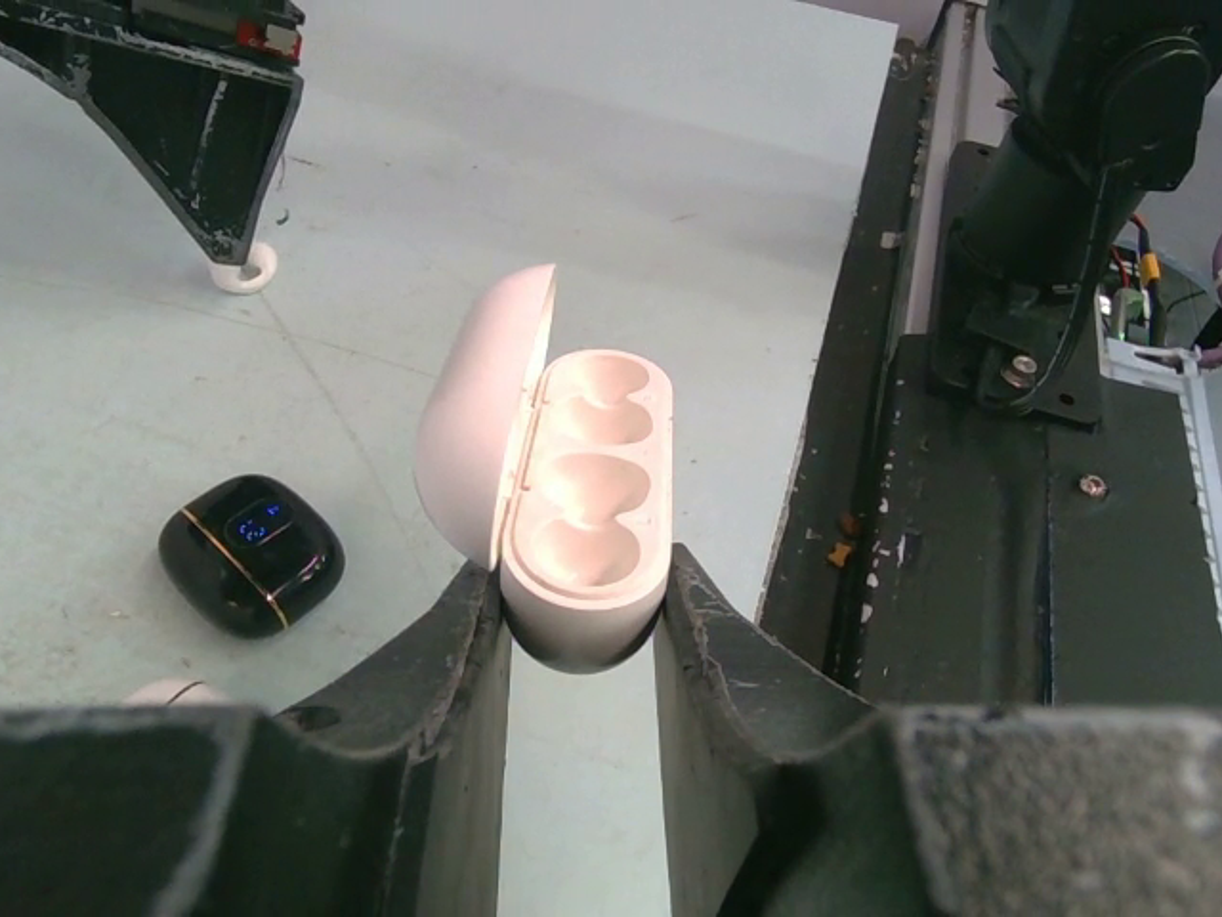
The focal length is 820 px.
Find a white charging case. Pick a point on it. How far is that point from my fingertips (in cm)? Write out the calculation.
Where the fingertips would meet: at (591, 558), depth ~ 14.9 cm
White charging case: at (547, 440), depth ~ 12.9 cm
Forward = object depth - fingertip depth = 12.9 - 14.9 = -2.0 cm
Right of the fingertips ~ -0.7 cm
Down from the fingertips ~ -2.1 cm
Total distance = sqrt(forward**2 + right**2 + down**2) = sqrt((-2.0)**2 + (-0.7)**2 + (-2.1)**2) = 3.0 cm
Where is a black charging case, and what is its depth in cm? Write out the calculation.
Location: (252, 558)
Edges: (196, 500), (306, 610)
Span in pixels = sqrt((306 - 196)**2 + (610 - 500)**2) = 156 px
True span ~ 4.9 cm
Distance from the camera = focal length * true span / span in pixels = 820 * 4.9 / 156 = 25.8 cm
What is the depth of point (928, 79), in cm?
54.0
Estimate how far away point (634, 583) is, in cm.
11.0
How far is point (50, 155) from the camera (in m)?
0.39
